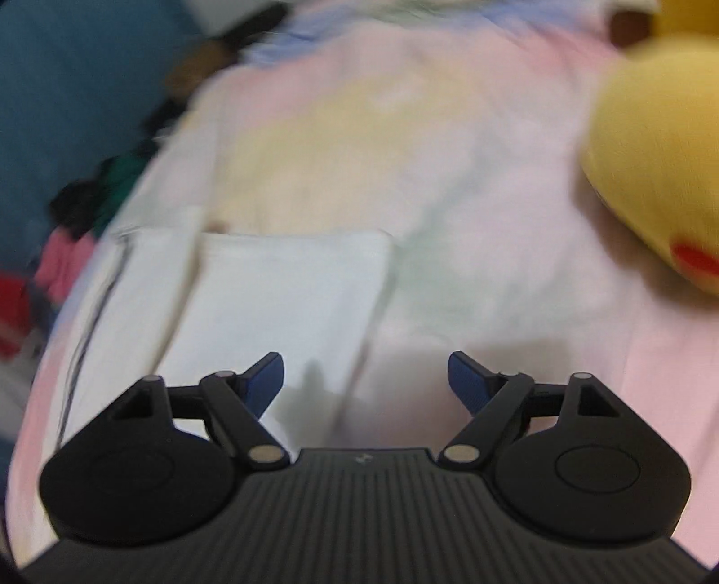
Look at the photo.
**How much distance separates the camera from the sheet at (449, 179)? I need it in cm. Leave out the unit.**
24.1

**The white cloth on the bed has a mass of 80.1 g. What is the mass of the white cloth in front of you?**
The white cloth has a mass of 80.1 g.

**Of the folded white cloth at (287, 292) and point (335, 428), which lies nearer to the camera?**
point (335, 428)

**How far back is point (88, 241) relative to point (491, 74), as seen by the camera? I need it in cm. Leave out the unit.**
61.4

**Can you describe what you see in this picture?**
My black gripper is over a bed with a soft multicoloured pastel cover, with a white cloth lying on it and a round yellow plush-like object to the right.

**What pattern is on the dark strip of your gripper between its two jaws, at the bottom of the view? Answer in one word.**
Ridges

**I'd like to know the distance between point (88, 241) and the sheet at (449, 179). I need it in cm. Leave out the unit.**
125.2

